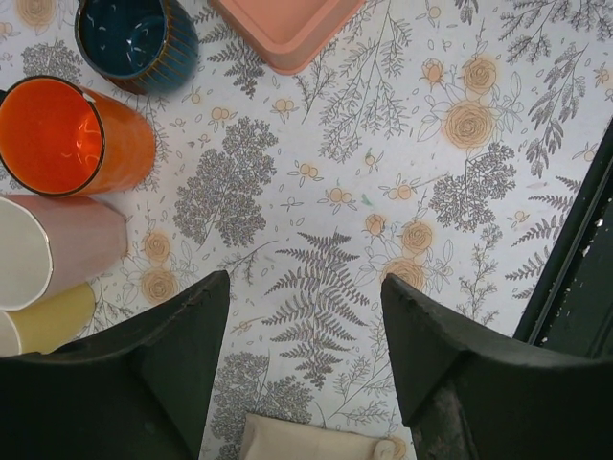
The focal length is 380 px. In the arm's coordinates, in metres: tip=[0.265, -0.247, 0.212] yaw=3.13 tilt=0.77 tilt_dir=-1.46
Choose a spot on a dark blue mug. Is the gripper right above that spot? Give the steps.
Dark blue mug: pixel (139, 43)
Going straight down, the gripper lands at: (329, 233)
Gap right in the image ≈ -0.174 m
Gap up in the image ≈ 0.169 m
Image right, in the arm's axes = (cos(yaw), sin(yaw)) = (cos(3.13), sin(3.13)) = (-1.000, 0.012)
Image up, in the arm's axes = (-sin(yaw), cos(yaw)) = (-0.012, -1.000)
Move = gap right × image right + gap up × image up = -0.174 × (-1.000, 0.012) + 0.169 × (-0.012, -1.000) = (0.172, -0.171) m
Goal = tip + move = (0.265, -0.247) + (0.172, -0.171) = (0.437, -0.418) m
Distance to move = √(0.172² + (-0.171)²) = 0.243 m
Lined up (within 0.02 m)? 0.243 ≥ 0.02, so no
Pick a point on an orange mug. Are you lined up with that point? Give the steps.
Orange mug: pixel (71, 141)
Going straight down, the gripper lands at: (329, 233)
Gap right in the image ≈ -0.237 m
Gap up in the image ≈ 0.081 m
Image right, in the arm's axes = (cos(yaw), sin(yaw)) = (cos(3.13), sin(3.13)) = (-1.000, 0.012)
Image up, in the arm's axes = (-sin(yaw), cos(yaw)) = (-0.012, -1.000)
Move = gap right × image right + gap up × image up = -0.237 × (-1.000, 0.012) + 0.081 × (-0.012, -1.000) = (0.236, -0.084) m
Goal = tip + move = (0.265, -0.247) + (0.236, -0.084) = (0.501, -0.331) m
Distance to move = √(0.236² + (-0.084)²) = 0.251 m
Lined up (within 0.02 m)? 0.251 ≥ 0.02, so no
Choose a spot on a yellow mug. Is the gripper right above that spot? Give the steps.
Yellow mug: pixel (39, 328)
Going straight down, the gripper lands at: (329, 233)
Gap right in the image ≈ -0.228 m
Gap up in the image ≈ -0.075 m
Image right, in the arm's axes = (cos(yaw), sin(yaw)) = (cos(3.13), sin(3.13)) = (-1.000, 0.012)
Image up, in the arm's axes = (-sin(yaw), cos(yaw)) = (-0.012, -1.000)
Move = gap right × image right + gap up × image up = -0.228 × (-1.000, 0.012) + (-0.075) × (-0.012, -1.000) = (0.229, 0.072) m
Goal = tip + move = (0.265, -0.247) + (0.229, 0.072) = (0.494, -0.175) m
Distance to move = √(0.229² + 0.072²) = 0.240 m
Lined up (within 0.02 m)? 0.240 ≥ 0.02, so no
